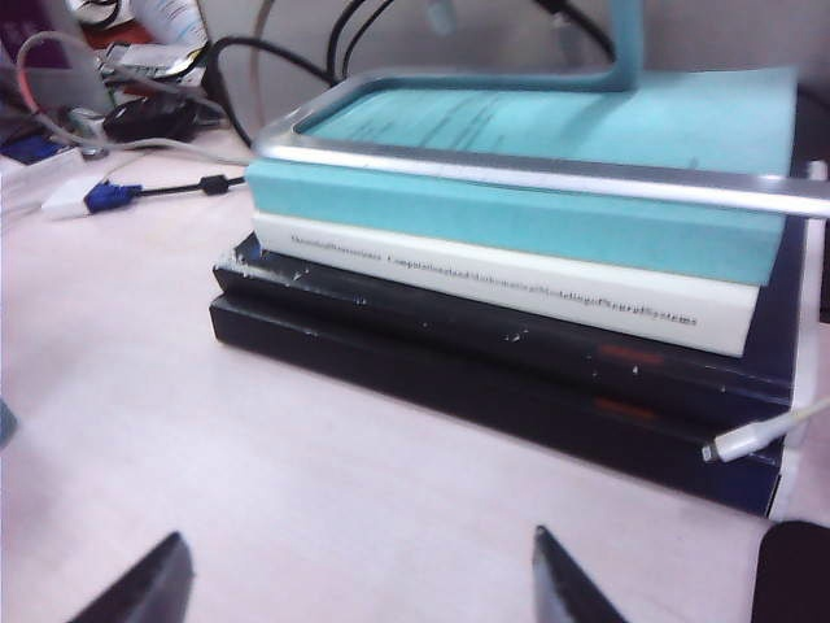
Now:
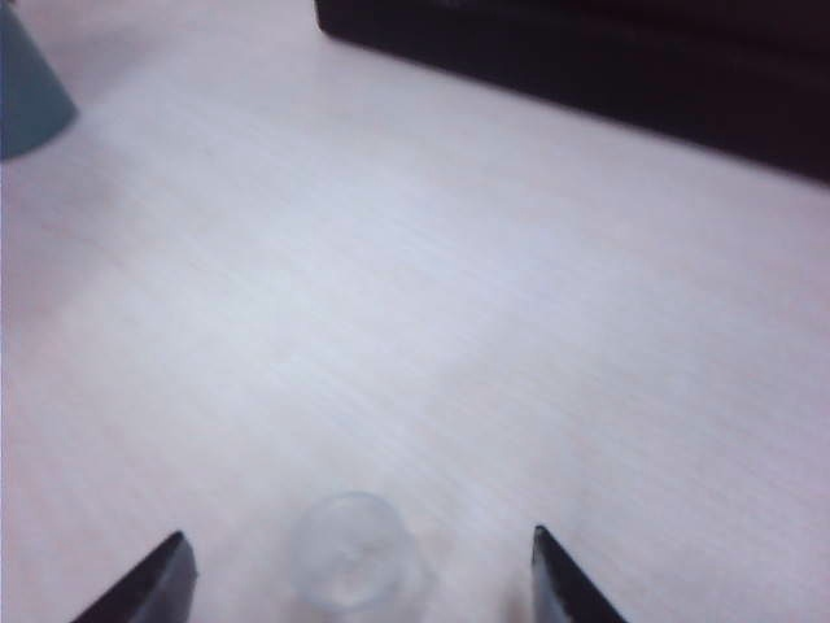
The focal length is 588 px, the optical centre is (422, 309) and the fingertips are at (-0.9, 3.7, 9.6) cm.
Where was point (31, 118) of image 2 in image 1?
out of view
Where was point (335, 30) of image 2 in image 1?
[229, 340]
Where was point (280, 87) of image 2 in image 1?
[186, 391]
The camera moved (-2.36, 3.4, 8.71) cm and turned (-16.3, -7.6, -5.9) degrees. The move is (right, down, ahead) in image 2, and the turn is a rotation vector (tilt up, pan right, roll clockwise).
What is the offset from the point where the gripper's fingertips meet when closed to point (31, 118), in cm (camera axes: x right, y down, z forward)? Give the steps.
Match in image 1: out of view, so can't triangulate
Estimated depth ≈ 24.4 cm
Right of the camera = (x - centre x) · depth / focal length = (31 - 422) · 24.4 / 588 = -16.2 cm
Down from the camera = (y - centre y) · depth / focal length = (118 - 309) · 24.4 / 588 = -7.9 cm
Offset = (right, down, depth) - fingertips = (-16.2, -7.9, 24.4) - (-0.9, 3.7, 9.6) = (-15.3, -11.6, 14.8) cm
Is that point where the fingertips would close? no
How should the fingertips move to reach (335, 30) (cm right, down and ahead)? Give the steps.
Match in image 1: (229, 340)
Lens distortion: small
Corrected for the turn = (229, 340) rotated by (16.3, 7.6, 5.9) degrees = (315, 156)
Parallax in y = 156 - 30 = 126 px
Pixels from centre = 156 - 309 = -153 px
Depth = (focal length · move down - pixels from centre · move ahead) / parallax = (588 · 3.4 - (-153) · 8.71) / 126 = (1999.2 - (-1332.63)) / 126 = 3331.83 / 126 = 26.4 cm
Right of the camera = (x - centre x) · depth / focal length = (335 - 422) · 26.4 / 588 = -3.9 cm
Down from the camera = (y - centre y) · depth / focal length = (30 - 309) · 26.4 / 588 = -12.5 cm
Offset = (right, down, depth) - fingertips = (-3.9, -12.5, 26.4) - (-0.9, 3.7, 9.6) = (-3.0, -16.2, 16.8) cm
Is that point where the fingertips would close? no
